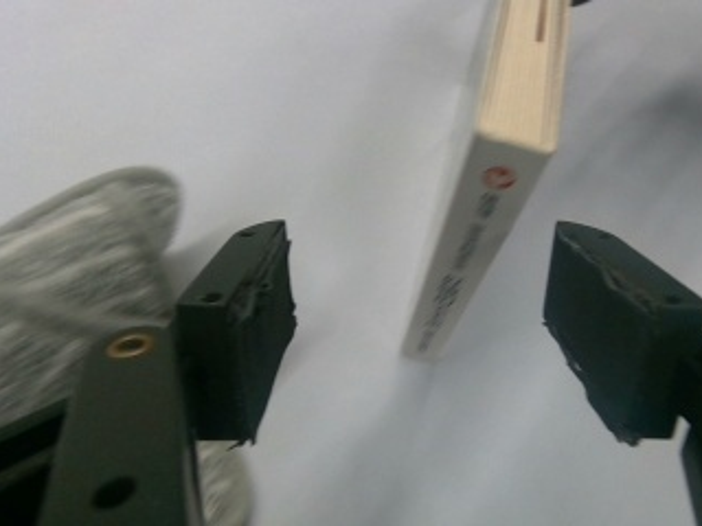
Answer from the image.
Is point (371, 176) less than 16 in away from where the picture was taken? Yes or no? Yes
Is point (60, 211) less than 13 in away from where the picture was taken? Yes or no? Yes
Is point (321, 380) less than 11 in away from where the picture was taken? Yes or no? Yes
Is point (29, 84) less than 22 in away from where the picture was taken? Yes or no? Yes
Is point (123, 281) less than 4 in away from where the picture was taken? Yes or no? No
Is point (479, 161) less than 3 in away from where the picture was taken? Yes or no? No
